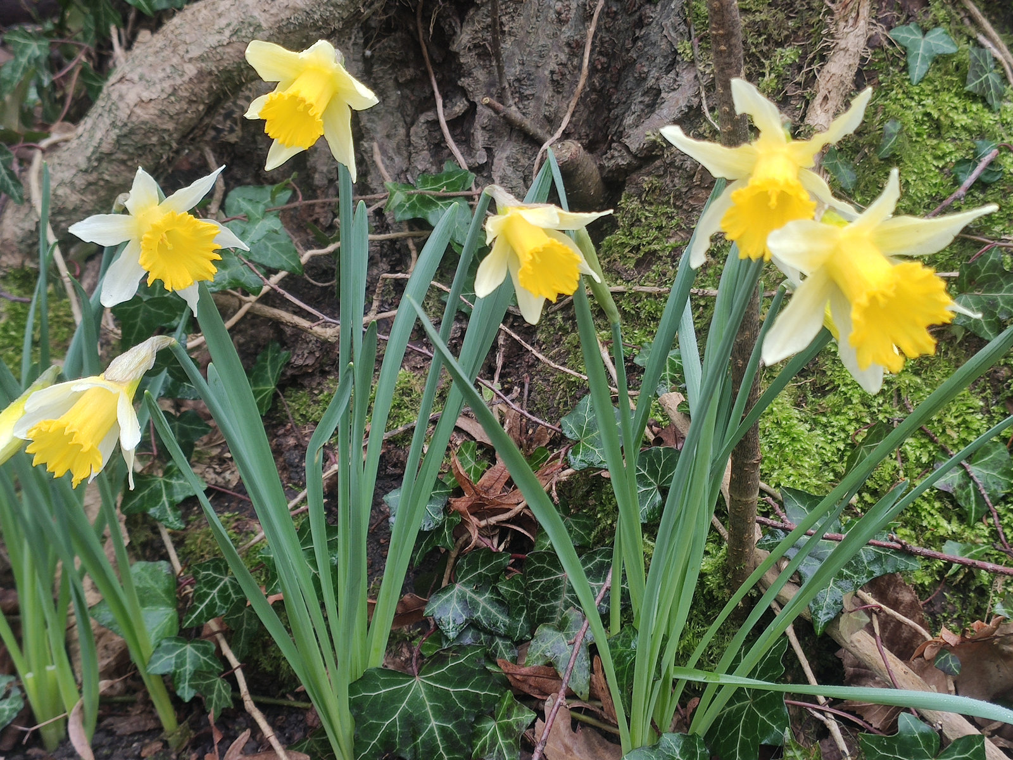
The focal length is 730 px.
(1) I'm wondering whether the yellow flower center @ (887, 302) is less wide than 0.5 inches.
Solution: No.
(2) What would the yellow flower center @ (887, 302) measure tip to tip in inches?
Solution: 2
